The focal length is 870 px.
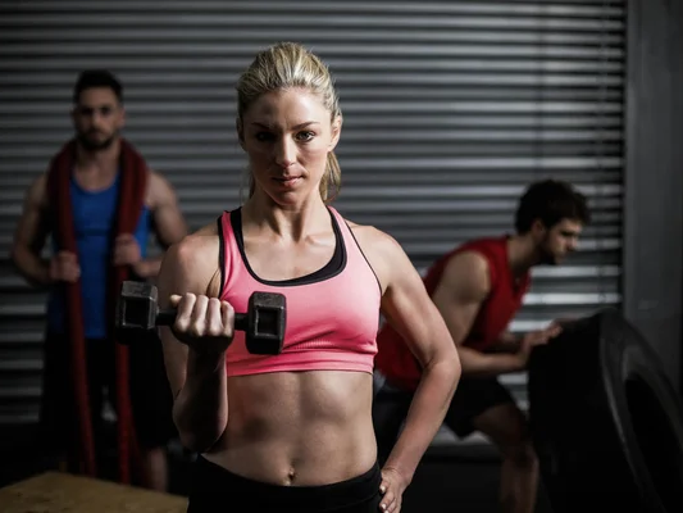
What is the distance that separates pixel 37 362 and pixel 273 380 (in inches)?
105

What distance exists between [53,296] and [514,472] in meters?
1.70

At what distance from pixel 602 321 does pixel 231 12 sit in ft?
7.24

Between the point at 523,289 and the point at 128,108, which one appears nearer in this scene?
the point at 523,289

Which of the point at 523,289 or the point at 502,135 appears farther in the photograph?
the point at 502,135

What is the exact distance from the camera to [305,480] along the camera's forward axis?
4.94 ft

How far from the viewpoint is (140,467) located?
10.1ft

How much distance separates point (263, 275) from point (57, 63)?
9.03ft

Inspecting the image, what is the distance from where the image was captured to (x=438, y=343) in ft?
5.60

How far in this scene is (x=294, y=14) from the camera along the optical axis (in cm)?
393

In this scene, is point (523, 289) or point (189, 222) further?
point (189, 222)

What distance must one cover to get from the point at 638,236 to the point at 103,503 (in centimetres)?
272

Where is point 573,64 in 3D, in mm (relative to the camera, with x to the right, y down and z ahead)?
(1050, -867, 3960)

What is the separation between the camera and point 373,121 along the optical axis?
3.94 metres

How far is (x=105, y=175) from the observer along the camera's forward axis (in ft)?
10.3

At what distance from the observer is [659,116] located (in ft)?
13.0

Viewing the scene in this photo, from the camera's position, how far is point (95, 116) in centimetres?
307

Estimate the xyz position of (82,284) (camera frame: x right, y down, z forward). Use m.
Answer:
(-0.92, 0.10, 3.08)

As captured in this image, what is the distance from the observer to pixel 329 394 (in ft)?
4.98

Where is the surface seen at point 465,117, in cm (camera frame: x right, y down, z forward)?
(56, -63, 397)

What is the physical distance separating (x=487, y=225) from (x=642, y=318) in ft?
2.72
